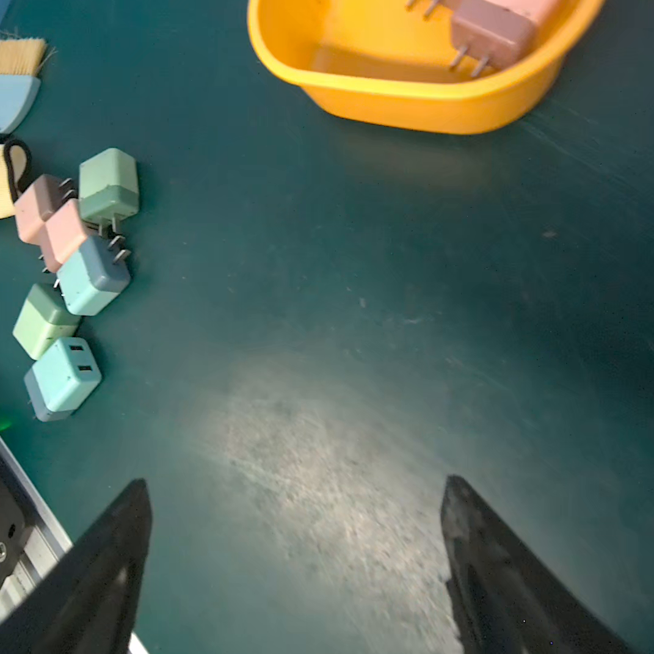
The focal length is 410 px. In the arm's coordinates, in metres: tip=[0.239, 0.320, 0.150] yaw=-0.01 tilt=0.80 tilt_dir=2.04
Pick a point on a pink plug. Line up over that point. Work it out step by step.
Pink plug: at (512, 0)
Going straight down, the gripper lands at: (408, 441)
Gap right in the picture ≈ 0.067 m
Gap up in the picture ≈ 0.199 m
Picture right, in the arm's axes = (cos(yaw), sin(yaw)) = (cos(-0.01), sin(-0.01)) = (1.000, -0.010)
Picture up, in the arm's axes = (-sin(yaw), cos(yaw)) = (0.010, 1.000)
Move = gap right × picture right + gap up × picture up = 0.067 × (1.000, -0.010) + 0.199 × (0.010, 1.000) = (0.069, 0.198) m
Target = tip + move = (0.239, 0.320) + (0.069, 0.198) = (0.308, 0.518) m
Distance to move = √(0.069² + 0.198²) = 0.210 m
Lined up before the move (within 0.02 m)? 0.210 ≥ 0.02, so no
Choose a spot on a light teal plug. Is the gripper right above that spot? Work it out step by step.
Light teal plug: at (109, 185)
Going straight down, the gripper lands at: (408, 441)
Gap right in the picture ≈ -0.207 m
Gap up in the picture ≈ 0.163 m
Picture right, in the arm's axes = (cos(yaw), sin(yaw)) = (cos(-0.01), sin(-0.01)) = (1.000, -0.010)
Picture up, in the arm's axes = (-sin(yaw), cos(yaw)) = (0.010, 1.000)
Move = gap right × picture right + gap up × picture up = -0.207 × (1.000, -0.010) + 0.163 × (0.010, 1.000) = (-0.205, 0.165) m
Target = tip + move = (0.239, 0.320) + (-0.205, 0.165) = (0.034, 0.485) m
Distance to move = √((-0.205)² + 0.165²) = 0.263 m
Lined up (within 0.02 m)? 0.263 ≥ 0.02, so no
